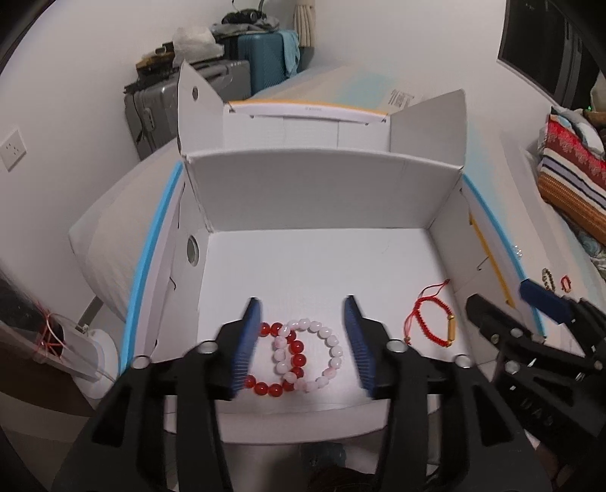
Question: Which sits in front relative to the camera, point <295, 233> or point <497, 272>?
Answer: point <497, 272>

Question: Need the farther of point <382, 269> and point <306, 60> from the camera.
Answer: point <306, 60>

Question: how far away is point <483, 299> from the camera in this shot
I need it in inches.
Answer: 4

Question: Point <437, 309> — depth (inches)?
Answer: 10

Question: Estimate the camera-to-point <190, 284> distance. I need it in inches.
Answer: 9

